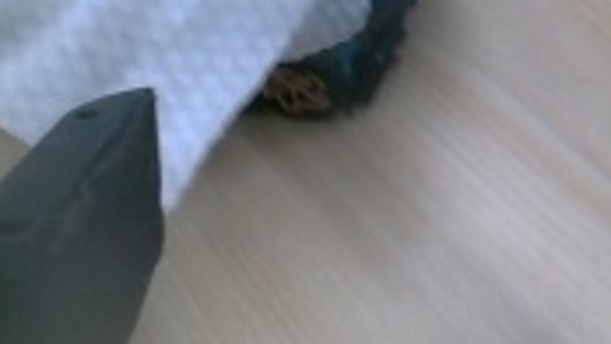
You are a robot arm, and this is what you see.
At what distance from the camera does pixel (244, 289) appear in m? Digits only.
0.162

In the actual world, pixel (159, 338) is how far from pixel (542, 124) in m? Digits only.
0.093

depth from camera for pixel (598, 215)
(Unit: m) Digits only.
0.154

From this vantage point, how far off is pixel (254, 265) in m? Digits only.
0.164

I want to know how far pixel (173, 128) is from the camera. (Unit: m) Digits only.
0.124

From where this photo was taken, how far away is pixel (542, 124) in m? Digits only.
0.167

